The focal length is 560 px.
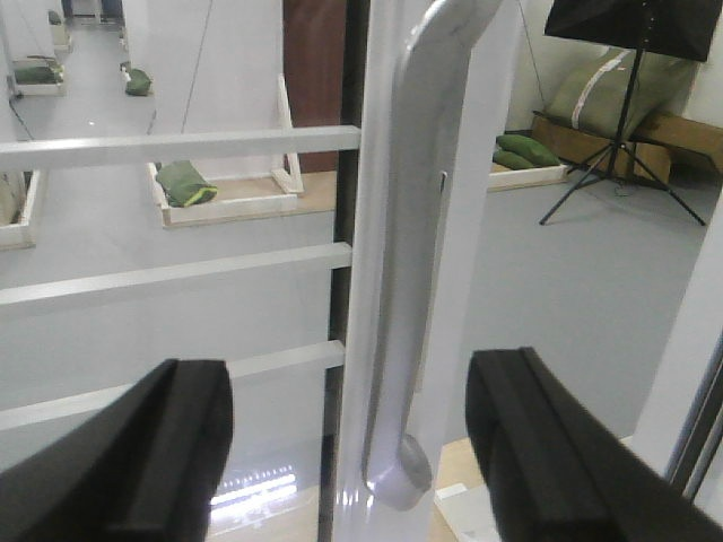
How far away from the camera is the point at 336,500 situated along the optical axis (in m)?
0.387

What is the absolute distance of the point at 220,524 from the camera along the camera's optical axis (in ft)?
1.288

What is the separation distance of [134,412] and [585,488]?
0.230 ft

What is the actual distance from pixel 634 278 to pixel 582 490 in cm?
246.1

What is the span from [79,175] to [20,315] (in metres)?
0.071

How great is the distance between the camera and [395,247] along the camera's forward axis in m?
0.284

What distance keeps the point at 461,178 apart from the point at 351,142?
0.069 m

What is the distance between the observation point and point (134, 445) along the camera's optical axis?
0.293ft

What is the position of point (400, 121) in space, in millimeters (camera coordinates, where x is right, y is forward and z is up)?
(26, 267, 62)

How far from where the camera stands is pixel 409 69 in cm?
27.6

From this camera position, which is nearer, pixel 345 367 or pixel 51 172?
pixel 51 172

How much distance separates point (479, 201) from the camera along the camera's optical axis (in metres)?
0.325

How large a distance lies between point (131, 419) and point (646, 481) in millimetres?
78

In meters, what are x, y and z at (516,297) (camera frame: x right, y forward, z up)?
(0.648, 2.108, -0.183)

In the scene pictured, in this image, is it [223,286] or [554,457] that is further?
[223,286]

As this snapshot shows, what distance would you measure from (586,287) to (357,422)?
2.049m

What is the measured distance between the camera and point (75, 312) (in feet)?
0.881

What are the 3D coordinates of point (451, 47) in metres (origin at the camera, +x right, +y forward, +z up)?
(0.053, 0.282, 0.102)

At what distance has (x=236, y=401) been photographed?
0.329 m

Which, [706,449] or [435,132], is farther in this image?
[706,449]

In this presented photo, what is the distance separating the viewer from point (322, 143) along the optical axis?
29.9 centimetres

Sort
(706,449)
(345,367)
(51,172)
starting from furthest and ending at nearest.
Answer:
(706,449)
(345,367)
(51,172)

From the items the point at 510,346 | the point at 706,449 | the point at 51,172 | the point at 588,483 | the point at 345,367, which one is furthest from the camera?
the point at 510,346
